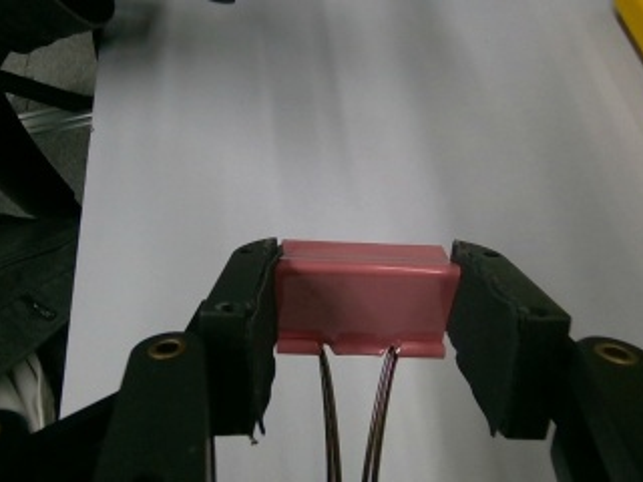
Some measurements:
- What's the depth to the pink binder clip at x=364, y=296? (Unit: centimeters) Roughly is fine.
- about 9 centimeters
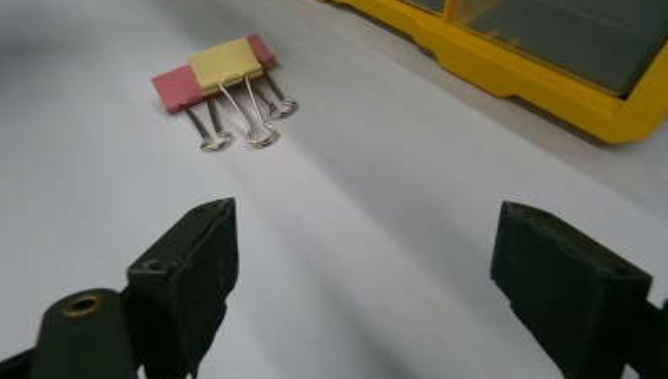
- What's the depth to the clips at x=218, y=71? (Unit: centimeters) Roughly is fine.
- about 24 centimeters
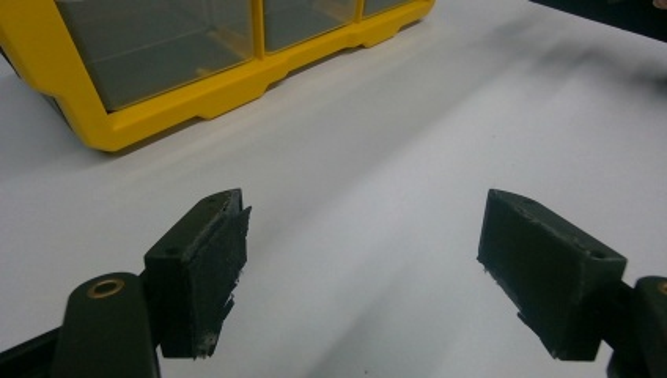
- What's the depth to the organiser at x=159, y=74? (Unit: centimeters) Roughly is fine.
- about 22 centimeters
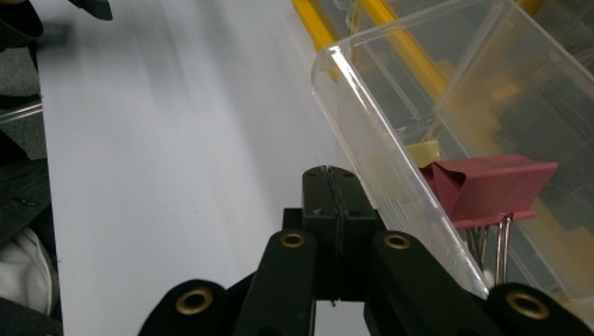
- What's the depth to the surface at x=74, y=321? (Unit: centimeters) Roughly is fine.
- about 26 centimeters
